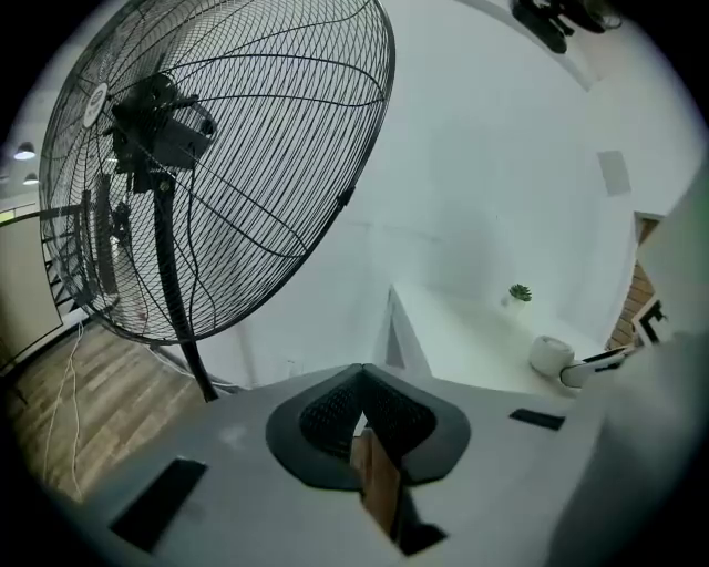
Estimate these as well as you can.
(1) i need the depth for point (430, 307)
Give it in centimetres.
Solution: 33.5cm
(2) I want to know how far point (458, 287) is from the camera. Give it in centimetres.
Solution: 43.7cm
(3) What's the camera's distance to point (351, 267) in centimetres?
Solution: 43.3cm
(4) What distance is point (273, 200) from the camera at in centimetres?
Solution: 38.9cm
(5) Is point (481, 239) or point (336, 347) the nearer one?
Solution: point (481, 239)
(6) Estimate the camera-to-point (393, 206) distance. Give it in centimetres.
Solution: 38.3cm
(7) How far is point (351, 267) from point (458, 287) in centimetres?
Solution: 30.8cm
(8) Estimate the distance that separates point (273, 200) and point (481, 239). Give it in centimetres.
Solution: 57.5cm
